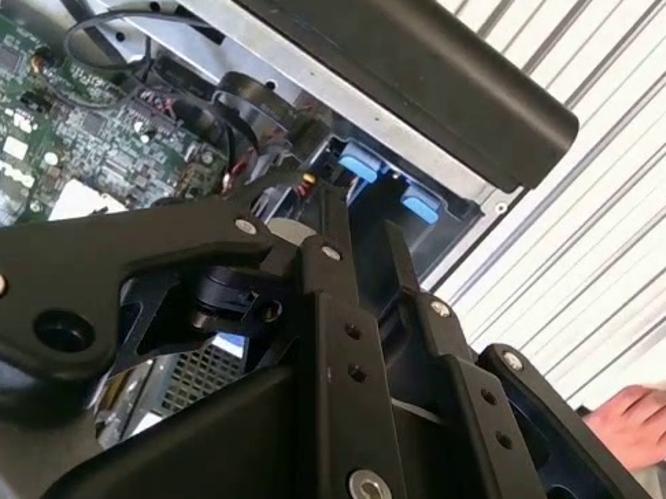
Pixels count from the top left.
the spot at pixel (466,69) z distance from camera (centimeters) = 19.0
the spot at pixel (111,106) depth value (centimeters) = 33.9
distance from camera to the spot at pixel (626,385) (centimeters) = 61.5
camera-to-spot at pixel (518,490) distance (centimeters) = 7.5
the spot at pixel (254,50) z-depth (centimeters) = 18.5
